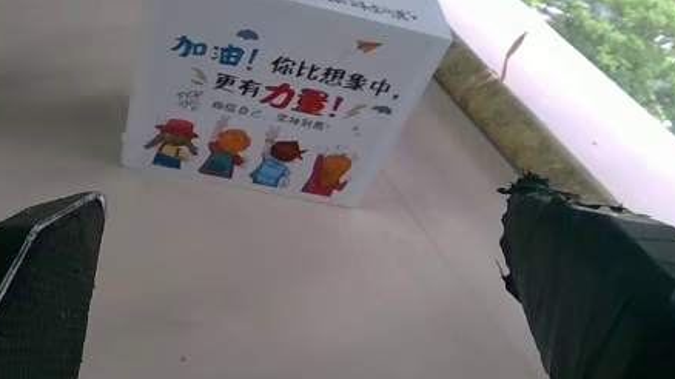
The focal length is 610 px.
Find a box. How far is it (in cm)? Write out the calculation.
Location: (284, 60)
Opposite edges: (141, 24), (430, 78)
Span in pixels = sqrt((430 - 141)^2 + (78 - 24)^2) = 294 px
Real span: about 17.4 cm
Depth = focal length * real span / span in pixels = 610 * 17.4 / 294 = 36.1 cm
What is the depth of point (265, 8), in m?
0.340
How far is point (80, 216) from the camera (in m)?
0.091
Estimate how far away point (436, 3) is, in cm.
37.2
